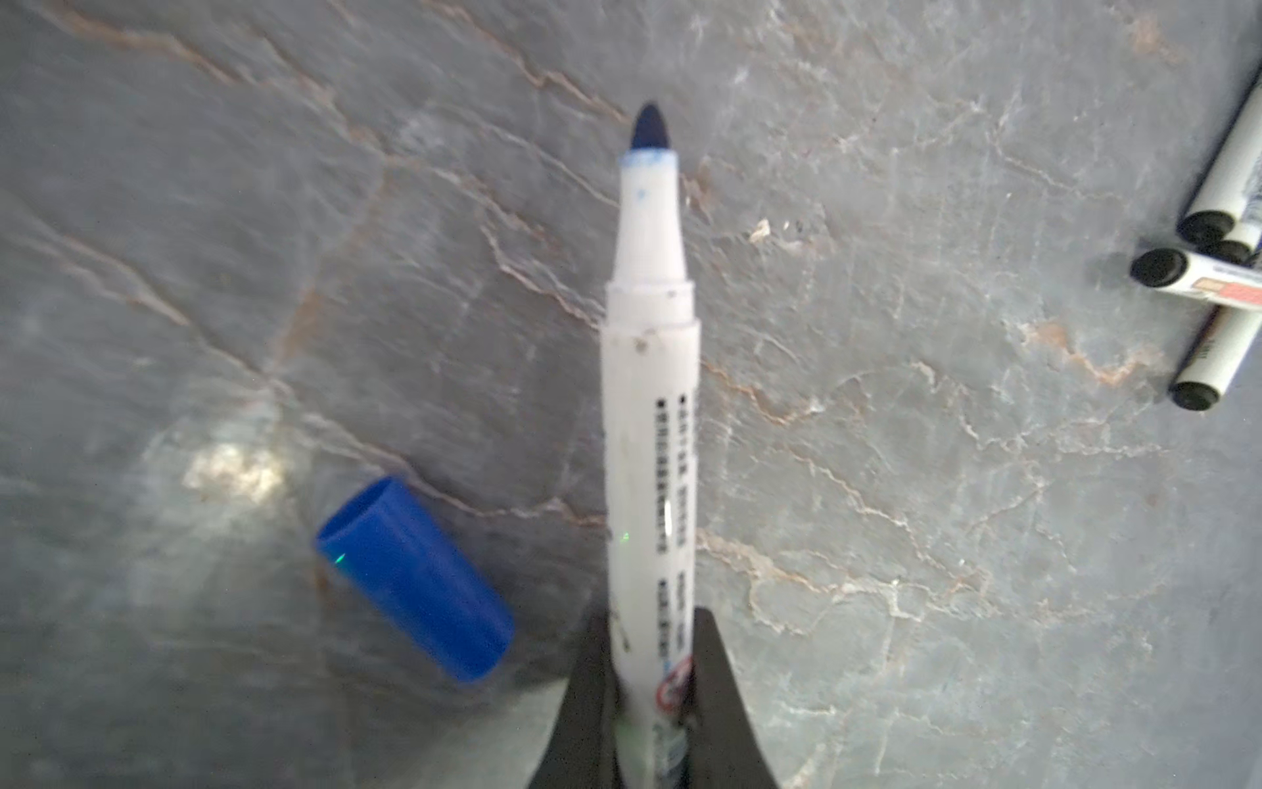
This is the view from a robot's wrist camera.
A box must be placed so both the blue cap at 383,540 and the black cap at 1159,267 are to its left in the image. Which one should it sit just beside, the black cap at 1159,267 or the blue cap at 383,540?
The black cap

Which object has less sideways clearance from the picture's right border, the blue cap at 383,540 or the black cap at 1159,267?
The black cap

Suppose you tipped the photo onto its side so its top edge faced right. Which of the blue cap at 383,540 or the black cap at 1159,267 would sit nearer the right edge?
The black cap

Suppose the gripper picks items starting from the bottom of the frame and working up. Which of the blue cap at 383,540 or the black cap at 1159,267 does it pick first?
The blue cap

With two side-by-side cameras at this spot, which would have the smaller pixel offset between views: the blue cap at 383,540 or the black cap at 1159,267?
The black cap

